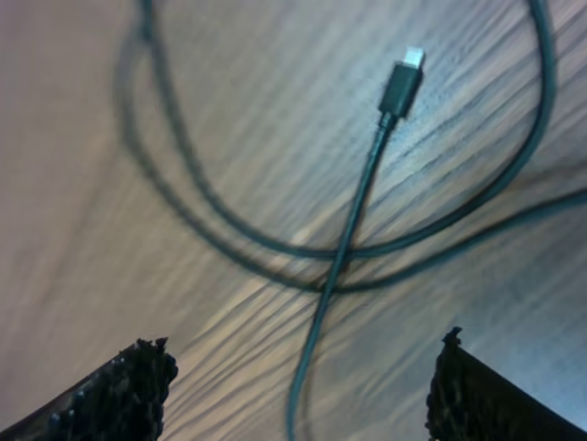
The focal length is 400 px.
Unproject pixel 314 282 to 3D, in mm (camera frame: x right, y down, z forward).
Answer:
(10, 29, 190)

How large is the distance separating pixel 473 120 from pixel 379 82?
4.2cm

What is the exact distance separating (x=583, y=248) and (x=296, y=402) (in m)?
0.148

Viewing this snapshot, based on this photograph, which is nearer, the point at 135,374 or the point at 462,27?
the point at 135,374

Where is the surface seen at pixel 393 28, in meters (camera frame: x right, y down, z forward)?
(0.041, -0.079, 0.162)

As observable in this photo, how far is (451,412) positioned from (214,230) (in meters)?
0.147

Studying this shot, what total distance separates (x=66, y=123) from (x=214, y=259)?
0.400ft

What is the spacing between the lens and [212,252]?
0.209m

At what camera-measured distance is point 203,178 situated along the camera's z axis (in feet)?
0.671

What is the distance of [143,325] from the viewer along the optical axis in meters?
0.233

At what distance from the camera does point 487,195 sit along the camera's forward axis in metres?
0.158

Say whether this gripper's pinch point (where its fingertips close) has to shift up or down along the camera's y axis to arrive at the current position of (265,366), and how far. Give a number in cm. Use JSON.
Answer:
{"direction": "down", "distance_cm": 4.1}

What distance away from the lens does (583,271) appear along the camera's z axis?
14.9cm

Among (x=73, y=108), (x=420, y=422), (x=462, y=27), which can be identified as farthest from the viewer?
(x=73, y=108)

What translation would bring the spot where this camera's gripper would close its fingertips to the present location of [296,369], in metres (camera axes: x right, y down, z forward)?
(-0.001, 0.041, 0.105)

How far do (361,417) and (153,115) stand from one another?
0.185 metres

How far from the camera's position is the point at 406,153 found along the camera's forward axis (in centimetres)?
16.7

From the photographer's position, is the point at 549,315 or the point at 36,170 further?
the point at 36,170

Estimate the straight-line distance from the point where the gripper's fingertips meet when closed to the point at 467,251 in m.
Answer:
0.101

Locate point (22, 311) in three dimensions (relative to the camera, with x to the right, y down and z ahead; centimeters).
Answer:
(-18.3, 6.1, 27.1)

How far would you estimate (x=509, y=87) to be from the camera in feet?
0.491

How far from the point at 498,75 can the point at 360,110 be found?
55 millimetres

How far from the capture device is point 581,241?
0.148 metres

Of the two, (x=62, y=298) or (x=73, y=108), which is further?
(x=62, y=298)

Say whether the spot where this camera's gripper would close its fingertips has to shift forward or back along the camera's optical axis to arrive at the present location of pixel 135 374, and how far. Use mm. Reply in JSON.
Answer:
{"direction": "back", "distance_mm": 18}

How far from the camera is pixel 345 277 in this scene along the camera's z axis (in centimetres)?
18.4

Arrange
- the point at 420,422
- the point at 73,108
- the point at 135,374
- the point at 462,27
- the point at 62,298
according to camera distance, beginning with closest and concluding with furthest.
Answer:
the point at 135,374, the point at 462,27, the point at 420,422, the point at 73,108, the point at 62,298
